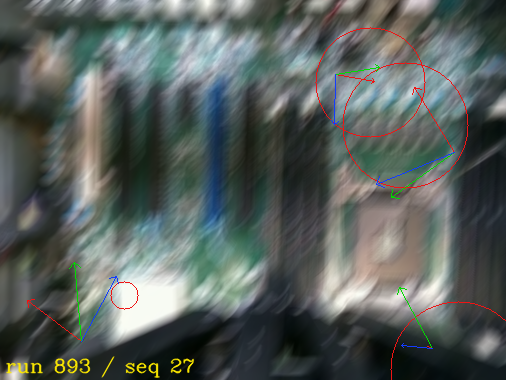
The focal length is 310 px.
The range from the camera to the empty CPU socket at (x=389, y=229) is 20.6 cm.
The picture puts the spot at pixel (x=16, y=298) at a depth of 20.4 cm.
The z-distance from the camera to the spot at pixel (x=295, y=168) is 20.7 cm.
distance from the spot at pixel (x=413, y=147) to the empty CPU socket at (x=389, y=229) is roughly 5.7 cm
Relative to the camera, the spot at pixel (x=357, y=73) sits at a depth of 20.6 cm.
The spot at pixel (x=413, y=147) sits 20.5 cm from the camera.
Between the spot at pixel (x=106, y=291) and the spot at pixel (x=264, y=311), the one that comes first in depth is the spot at pixel (x=264, y=311).
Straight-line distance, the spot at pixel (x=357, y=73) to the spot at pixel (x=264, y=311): 16.9 cm.
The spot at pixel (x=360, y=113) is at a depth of 20.6 cm.
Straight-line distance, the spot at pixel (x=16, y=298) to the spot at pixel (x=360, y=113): 25.9 cm.
